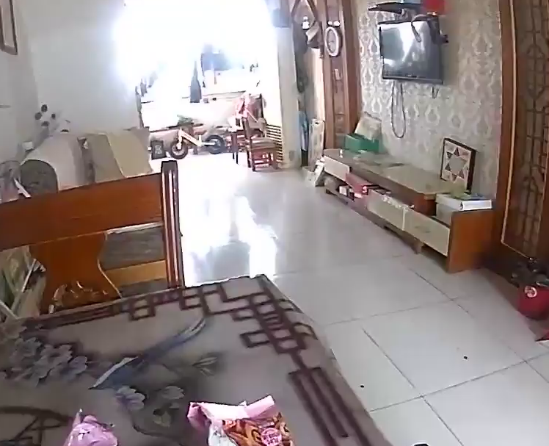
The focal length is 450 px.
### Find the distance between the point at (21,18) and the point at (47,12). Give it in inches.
8.0 inches

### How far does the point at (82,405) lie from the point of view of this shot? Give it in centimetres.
46.5 centimetres

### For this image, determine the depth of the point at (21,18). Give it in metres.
2.826 metres

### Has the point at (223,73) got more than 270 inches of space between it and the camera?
no

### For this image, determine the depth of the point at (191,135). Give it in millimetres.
5517 millimetres

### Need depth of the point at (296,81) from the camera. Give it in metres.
5.061 metres

